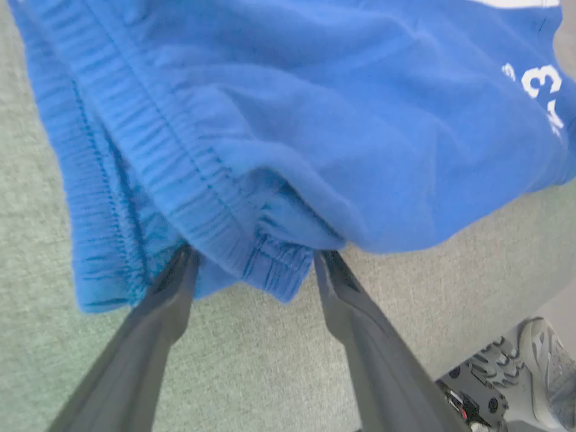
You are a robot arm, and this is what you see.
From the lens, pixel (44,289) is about 9.0 cm away.
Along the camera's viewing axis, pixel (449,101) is 14.0 cm out.
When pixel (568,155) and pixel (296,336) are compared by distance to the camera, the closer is pixel (296,336).
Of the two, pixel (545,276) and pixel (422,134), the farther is pixel (545,276).
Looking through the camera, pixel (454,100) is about 14.1 cm away.
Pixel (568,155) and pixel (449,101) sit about 13.8 cm from each other.
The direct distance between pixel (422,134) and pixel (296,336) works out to 10.2 cm.
